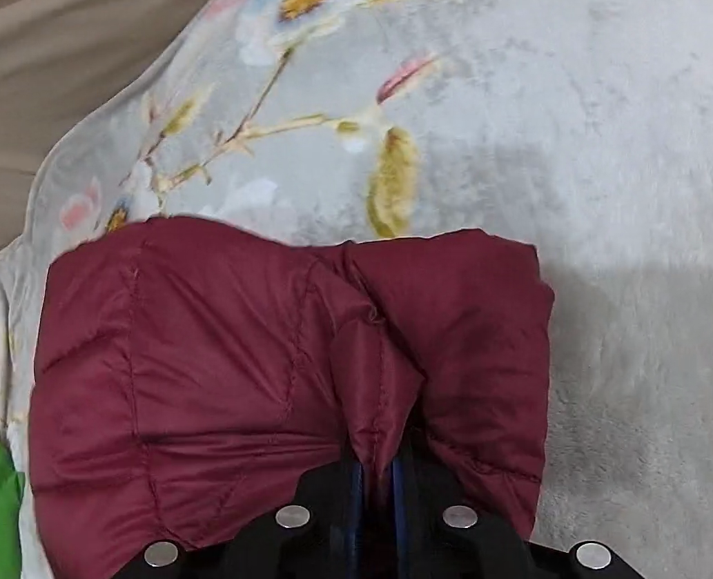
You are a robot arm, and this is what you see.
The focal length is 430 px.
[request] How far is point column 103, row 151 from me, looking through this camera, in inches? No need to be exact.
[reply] about 21 in
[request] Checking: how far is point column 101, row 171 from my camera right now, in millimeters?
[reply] about 525 mm
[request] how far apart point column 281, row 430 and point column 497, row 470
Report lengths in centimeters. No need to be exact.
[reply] about 6 cm
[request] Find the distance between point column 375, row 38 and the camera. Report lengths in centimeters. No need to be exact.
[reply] about 24 cm
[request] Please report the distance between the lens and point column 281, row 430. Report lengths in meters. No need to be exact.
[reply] about 0.12 m
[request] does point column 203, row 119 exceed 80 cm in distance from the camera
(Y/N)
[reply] N
